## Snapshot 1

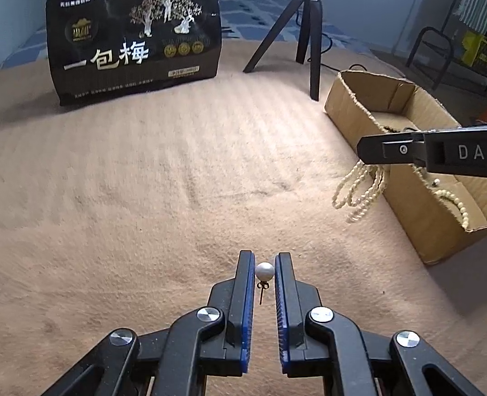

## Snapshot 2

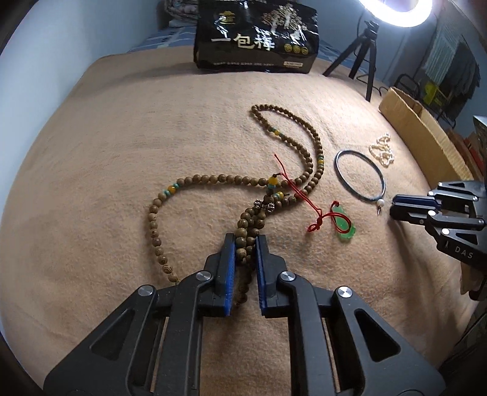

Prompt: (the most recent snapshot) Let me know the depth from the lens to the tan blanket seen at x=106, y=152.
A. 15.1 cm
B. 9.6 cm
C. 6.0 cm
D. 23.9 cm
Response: A. 15.1 cm

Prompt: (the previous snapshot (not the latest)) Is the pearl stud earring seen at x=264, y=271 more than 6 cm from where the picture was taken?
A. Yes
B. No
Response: A. Yes

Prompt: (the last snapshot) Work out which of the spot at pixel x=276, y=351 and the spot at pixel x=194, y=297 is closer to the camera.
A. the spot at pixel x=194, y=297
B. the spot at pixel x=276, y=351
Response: A. the spot at pixel x=194, y=297

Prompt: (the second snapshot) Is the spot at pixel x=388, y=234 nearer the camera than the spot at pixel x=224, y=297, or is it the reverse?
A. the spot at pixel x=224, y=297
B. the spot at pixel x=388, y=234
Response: A. the spot at pixel x=224, y=297

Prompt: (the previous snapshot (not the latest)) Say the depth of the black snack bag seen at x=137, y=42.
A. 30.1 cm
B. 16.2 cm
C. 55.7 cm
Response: A. 30.1 cm

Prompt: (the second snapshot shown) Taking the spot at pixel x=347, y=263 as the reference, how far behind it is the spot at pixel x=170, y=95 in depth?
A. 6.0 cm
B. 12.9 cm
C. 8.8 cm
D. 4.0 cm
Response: C. 8.8 cm

